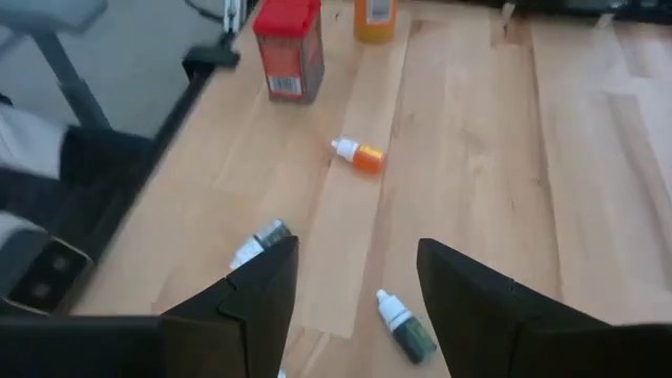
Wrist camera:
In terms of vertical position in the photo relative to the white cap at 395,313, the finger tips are further up.
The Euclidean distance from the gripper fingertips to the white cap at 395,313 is 12.7 centimeters.
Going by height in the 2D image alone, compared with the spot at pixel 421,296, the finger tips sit higher.
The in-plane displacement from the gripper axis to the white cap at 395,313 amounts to 2.9 centimeters to the right and 9.4 centimeters down.
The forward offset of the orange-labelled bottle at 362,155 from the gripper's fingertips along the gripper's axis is 17.9 centimeters.
